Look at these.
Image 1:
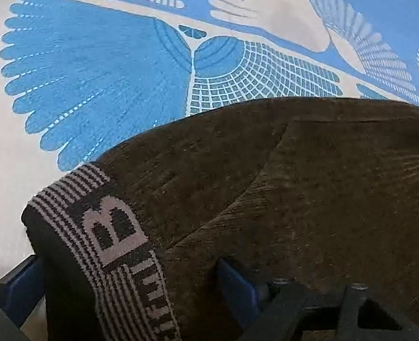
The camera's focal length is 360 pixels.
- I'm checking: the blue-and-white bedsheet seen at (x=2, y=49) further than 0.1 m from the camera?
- yep
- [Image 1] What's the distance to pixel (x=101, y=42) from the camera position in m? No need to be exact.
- I'd estimate 0.23 m.
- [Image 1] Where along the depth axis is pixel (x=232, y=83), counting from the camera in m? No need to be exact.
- 0.26 m.
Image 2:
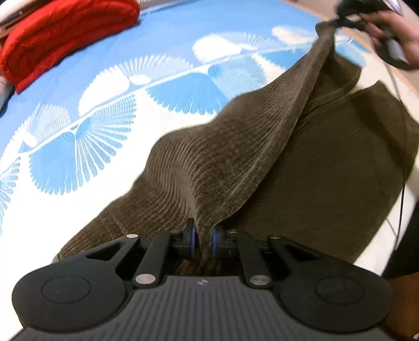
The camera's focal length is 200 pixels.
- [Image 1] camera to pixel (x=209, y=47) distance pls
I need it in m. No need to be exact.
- The camera is 0.27 m from pixel (x=209, y=47).
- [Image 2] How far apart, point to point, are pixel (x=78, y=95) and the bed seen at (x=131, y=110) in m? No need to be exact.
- Roughly 0.20 m in a straight line.
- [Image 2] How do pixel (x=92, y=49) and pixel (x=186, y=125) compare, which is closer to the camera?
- Pixel (x=186, y=125) is nearer.
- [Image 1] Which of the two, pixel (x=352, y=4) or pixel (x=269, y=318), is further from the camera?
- Pixel (x=352, y=4) is the farther one.
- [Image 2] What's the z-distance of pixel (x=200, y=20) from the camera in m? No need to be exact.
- The camera is 0.59 m from pixel (x=200, y=20).
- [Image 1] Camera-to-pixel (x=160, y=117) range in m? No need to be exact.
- That's 0.22 m.
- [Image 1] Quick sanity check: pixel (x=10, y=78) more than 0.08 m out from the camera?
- yep
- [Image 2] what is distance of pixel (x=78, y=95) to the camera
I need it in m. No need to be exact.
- Estimated at 0.40 m.
